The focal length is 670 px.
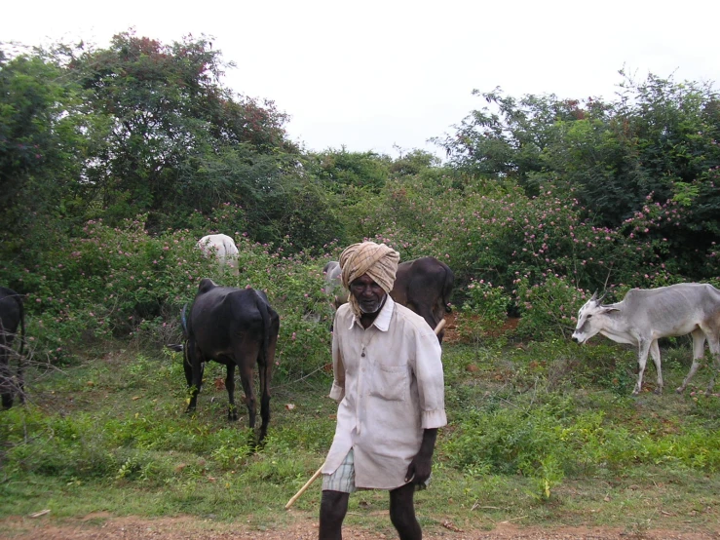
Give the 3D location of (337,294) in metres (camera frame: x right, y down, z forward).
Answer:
(-0.31, 0.34, 9.18)

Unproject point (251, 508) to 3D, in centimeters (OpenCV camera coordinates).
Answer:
(-80, 176, 498)

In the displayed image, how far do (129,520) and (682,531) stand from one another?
12.7 feet

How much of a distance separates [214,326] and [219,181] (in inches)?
333

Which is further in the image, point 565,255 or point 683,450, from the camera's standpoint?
point 565,255

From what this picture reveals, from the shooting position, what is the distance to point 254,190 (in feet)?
50.8

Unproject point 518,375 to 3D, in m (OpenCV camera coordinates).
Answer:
(2.08, 1.38, 8.80)

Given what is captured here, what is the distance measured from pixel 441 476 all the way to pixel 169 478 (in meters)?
2.27

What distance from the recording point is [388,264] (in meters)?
3.38

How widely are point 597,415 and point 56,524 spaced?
17.6 ft

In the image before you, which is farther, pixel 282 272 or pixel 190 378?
pixel 282 272

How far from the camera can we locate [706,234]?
37.7ft

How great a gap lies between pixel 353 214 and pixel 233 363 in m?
9.32

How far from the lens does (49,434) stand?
5934 mm

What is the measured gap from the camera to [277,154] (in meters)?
17.0

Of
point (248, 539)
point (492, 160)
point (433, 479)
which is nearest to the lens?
point (248, 539)

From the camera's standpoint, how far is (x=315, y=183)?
16516mm

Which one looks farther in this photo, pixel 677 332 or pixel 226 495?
pixel 677 332

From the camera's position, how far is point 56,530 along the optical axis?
4516 millimetres

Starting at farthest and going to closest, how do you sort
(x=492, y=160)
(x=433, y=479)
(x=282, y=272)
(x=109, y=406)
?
(x=492, y=160), (x=282, y=272), (x=109, y=406), (x=433, y=479)

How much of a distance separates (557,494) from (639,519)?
63 cm

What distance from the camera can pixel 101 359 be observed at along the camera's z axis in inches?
384

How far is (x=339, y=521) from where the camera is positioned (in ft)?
10.6
